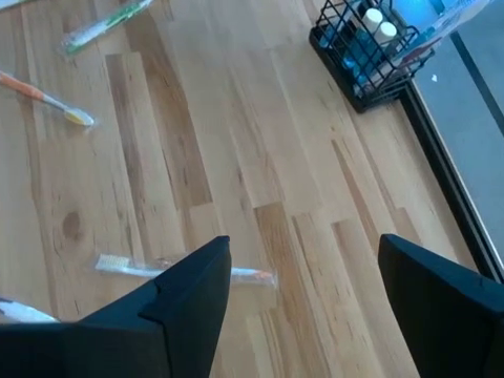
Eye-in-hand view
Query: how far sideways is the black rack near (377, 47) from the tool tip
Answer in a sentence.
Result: Measured sideways from the fingers, the position of the black rack near (377, 47) is 11.8cm right.
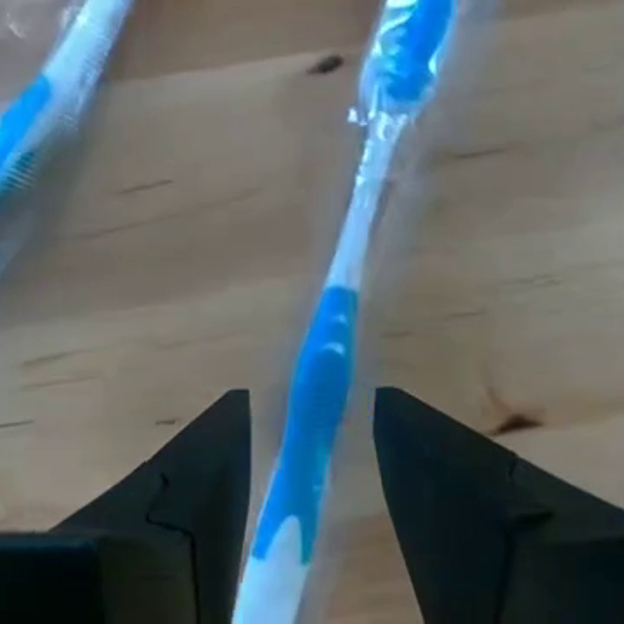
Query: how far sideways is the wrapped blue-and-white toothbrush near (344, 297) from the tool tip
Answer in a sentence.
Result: Measured sideways from the fingers, the position of the wrapped blue-and-white toothbrush near (344, 297) is 0.7cm right.
